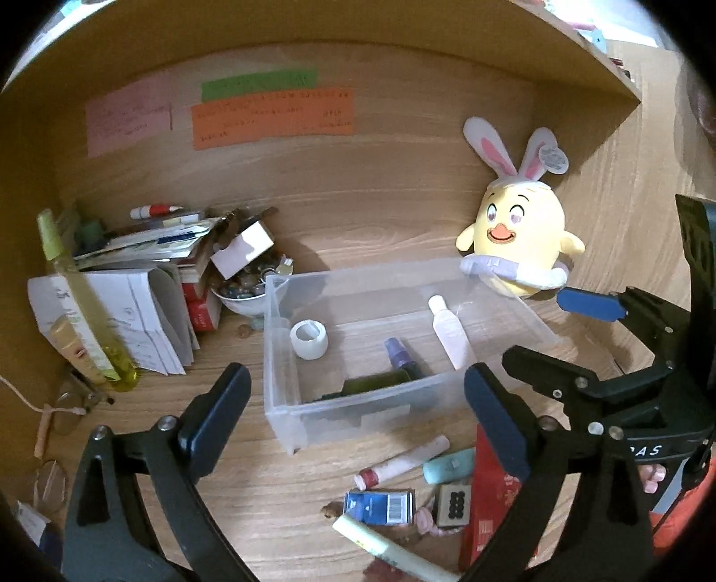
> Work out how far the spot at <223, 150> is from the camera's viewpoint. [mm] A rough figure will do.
283 millimetres
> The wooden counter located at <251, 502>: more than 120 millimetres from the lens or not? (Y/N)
Y
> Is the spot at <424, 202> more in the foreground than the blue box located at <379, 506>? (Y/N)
N
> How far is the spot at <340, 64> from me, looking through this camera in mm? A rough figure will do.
257 millimetres
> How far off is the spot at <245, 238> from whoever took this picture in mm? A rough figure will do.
287 millimetres
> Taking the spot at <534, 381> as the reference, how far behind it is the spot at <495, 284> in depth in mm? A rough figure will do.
186 millimetres
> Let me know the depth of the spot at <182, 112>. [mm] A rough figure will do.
236 millimetres
